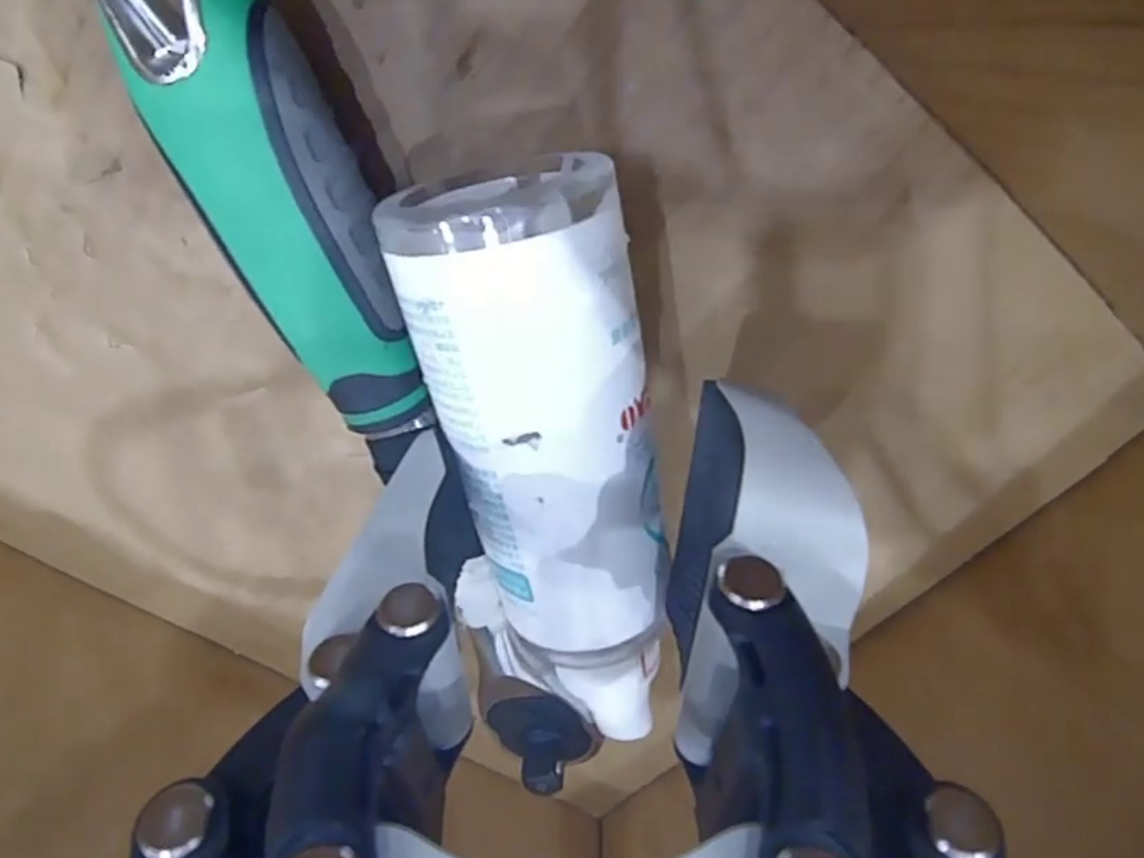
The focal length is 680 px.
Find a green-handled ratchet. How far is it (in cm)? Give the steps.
Location: (225, 92)
Edges: (204, 220), (346, 142)
Apparent span = sqrt((346 - 204)^2 + (220 - 142)^2) = 162 px
Actual span ≈ 2.6 cm
Depth = focal length * actual span / apparent span = 680 * 2.6 / 162 = 10.9 cm
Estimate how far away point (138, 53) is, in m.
0.098
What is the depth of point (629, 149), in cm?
12.9
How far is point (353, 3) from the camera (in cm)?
11.5
